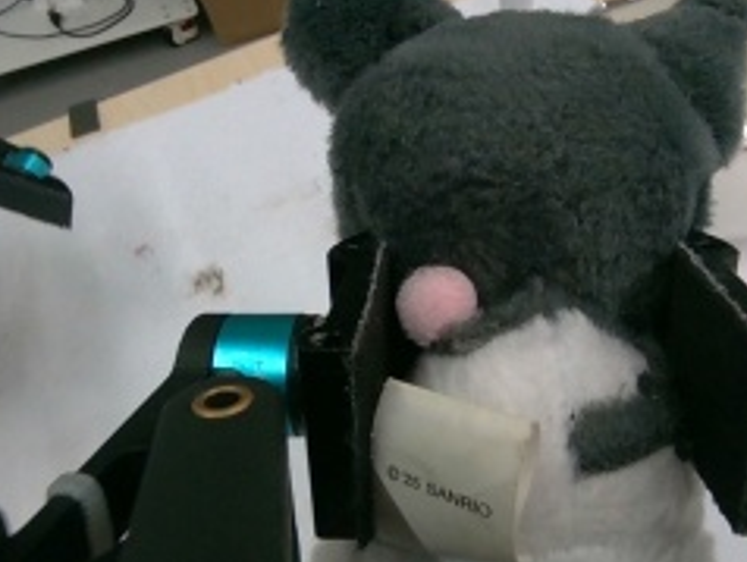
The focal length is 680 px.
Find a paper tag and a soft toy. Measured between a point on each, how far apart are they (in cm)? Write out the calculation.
Paper tag: pixel (453, 450), depth: about 7.2 cm
Soft toy: pixel (535, 136), depth: about 7.9 cm
Difference across the image: about 3.6 cm
Depth difference = 7.9 - 7.2 = 0.7 cm
Distance = sqrt(difference across the image^2 + depth difference^2) = sqrt(3.6^2 + 0.7^2) = 3.7 cm
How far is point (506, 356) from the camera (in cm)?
7.8
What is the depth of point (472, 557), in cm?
7.4
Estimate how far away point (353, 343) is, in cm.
7.1
